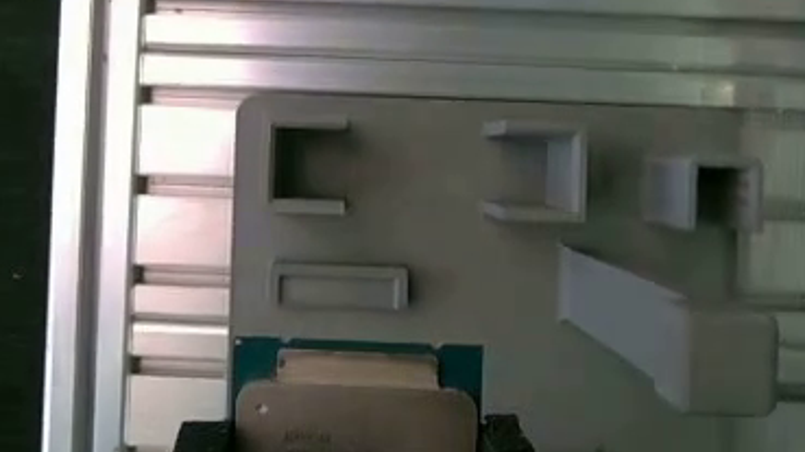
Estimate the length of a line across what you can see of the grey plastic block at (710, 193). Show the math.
Physical span ≈ 4.6 cm
Edge pixels: (644, 193), (762, 193)
Span in pixels = 762 − 644 = 118 px
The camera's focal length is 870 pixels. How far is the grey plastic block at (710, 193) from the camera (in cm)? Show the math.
Depth = focal length × physical span / span in pixels = 870 × 4.6 / 118 = 33.9 cm
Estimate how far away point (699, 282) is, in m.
0.372
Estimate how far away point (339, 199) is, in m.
0.375
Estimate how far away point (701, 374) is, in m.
0.233
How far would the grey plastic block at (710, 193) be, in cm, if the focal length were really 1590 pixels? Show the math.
Depth = focal length × physical span / span in pixels = 1590 × 4.6 / 118 = 62.0 cm
